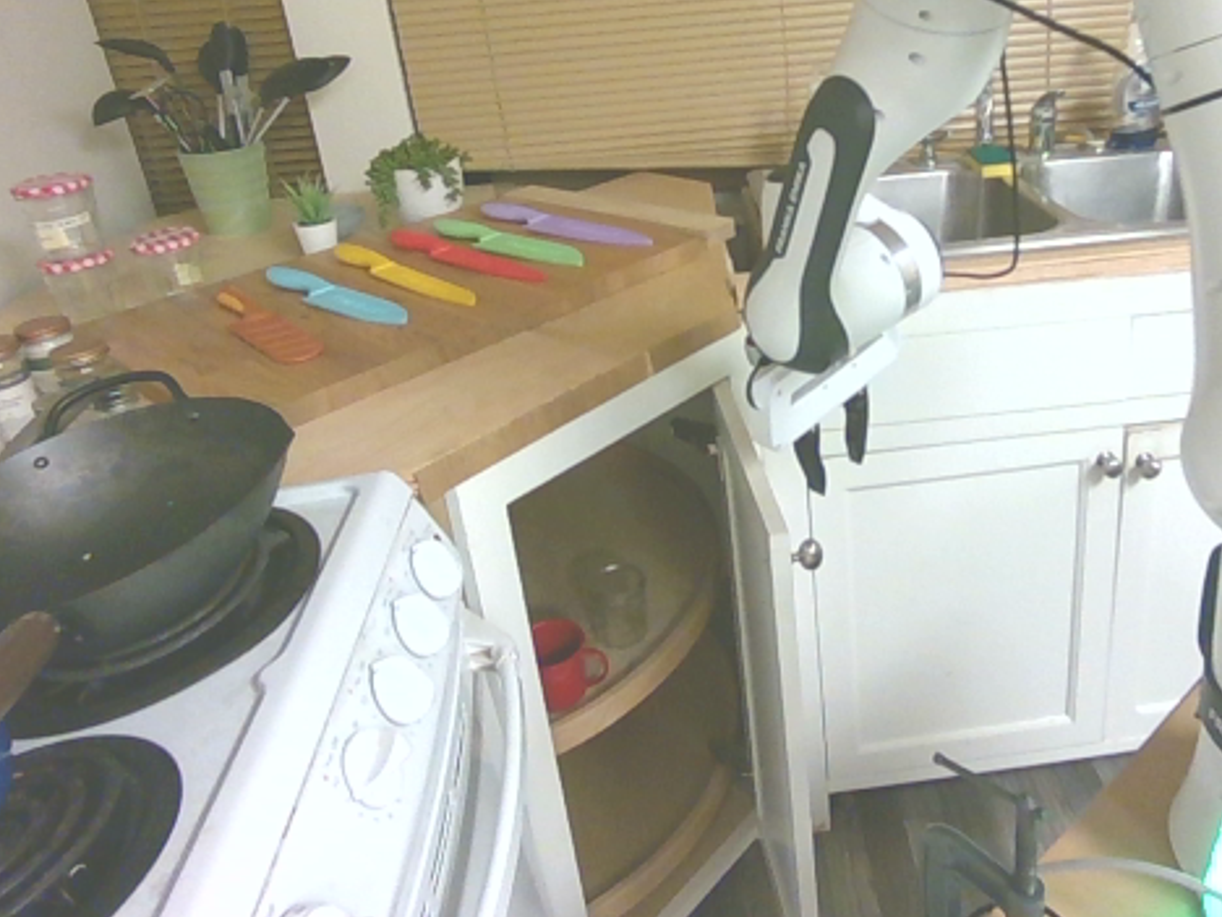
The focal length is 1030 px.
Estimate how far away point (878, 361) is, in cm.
105.5
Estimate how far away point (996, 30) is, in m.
0.688
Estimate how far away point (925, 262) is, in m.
0.862
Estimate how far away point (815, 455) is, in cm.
103.4
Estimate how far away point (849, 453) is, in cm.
110.2
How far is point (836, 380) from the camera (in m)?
1.013
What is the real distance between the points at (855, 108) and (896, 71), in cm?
3.7
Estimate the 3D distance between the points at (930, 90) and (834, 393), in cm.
39.4
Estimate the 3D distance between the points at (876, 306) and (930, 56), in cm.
22.2
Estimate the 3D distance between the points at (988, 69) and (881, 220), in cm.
18.9
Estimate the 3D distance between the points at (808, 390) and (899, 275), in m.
0.189
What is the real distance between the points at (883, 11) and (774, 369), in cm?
37.9
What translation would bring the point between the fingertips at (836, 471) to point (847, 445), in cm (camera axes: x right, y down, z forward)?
1.2, -2.6, 1.0
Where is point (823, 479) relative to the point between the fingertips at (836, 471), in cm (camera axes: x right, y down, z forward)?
-1.6, 0.3, -3.4
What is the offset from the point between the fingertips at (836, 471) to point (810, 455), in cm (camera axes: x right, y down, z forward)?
-3.0, -2.5, -5.6
